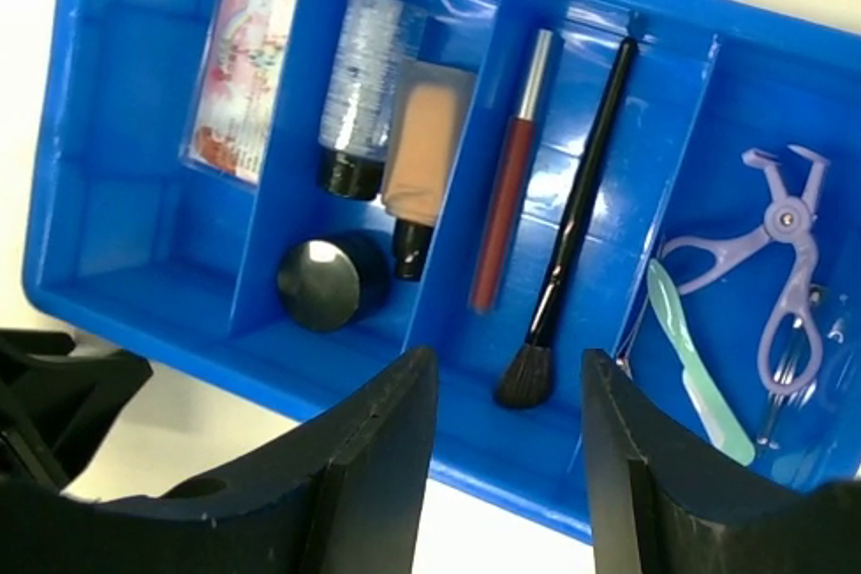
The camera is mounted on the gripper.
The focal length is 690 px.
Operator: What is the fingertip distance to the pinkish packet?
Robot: About 10.2 inches
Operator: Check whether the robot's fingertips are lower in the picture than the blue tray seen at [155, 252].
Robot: Yes
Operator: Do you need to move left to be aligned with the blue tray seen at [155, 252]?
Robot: Yes
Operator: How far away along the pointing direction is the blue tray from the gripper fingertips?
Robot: About 6.3 inches
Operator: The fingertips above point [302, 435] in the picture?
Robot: Yes
